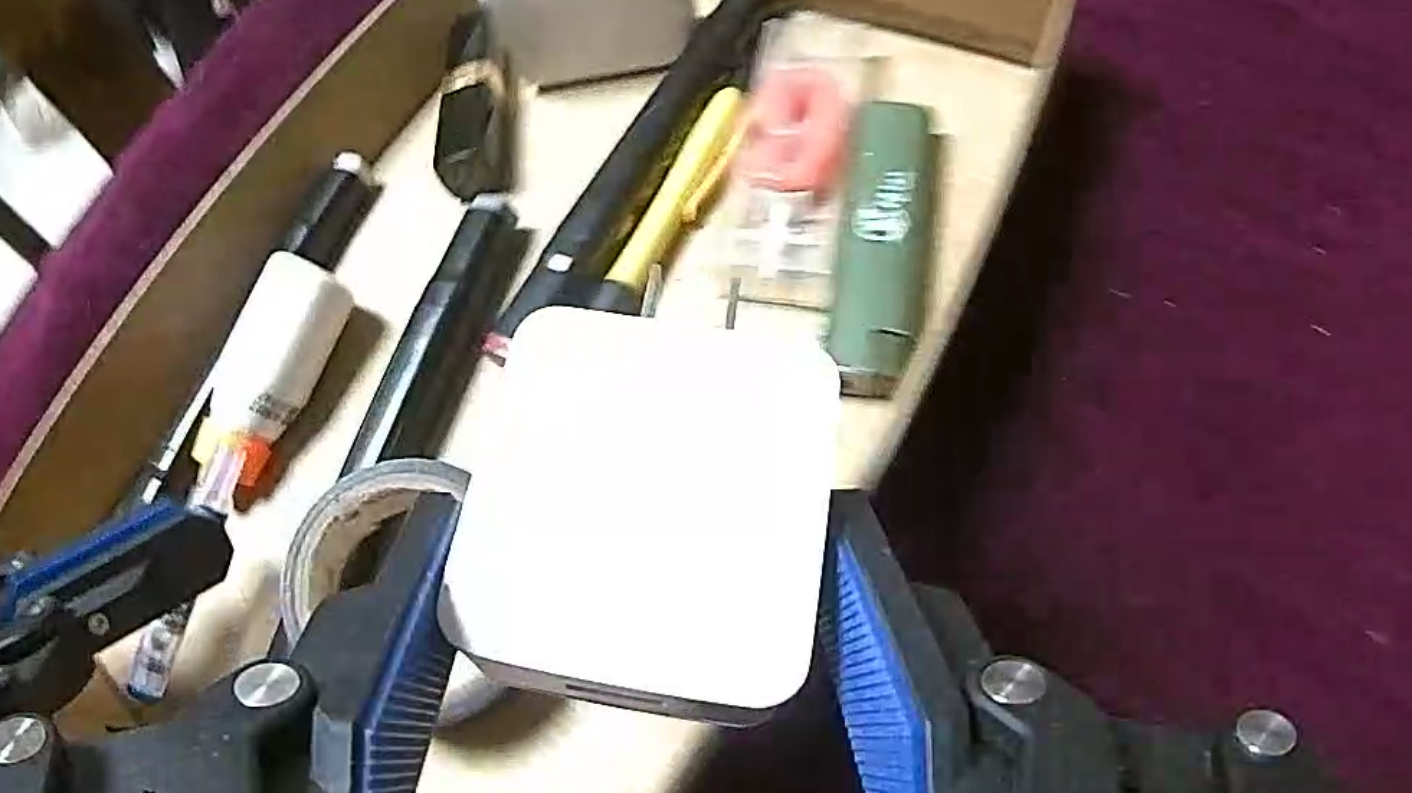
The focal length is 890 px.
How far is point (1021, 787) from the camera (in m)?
0.06
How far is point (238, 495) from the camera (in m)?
0.23
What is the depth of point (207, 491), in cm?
21.1
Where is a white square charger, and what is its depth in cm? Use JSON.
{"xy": [645, 526], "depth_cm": 10.4}
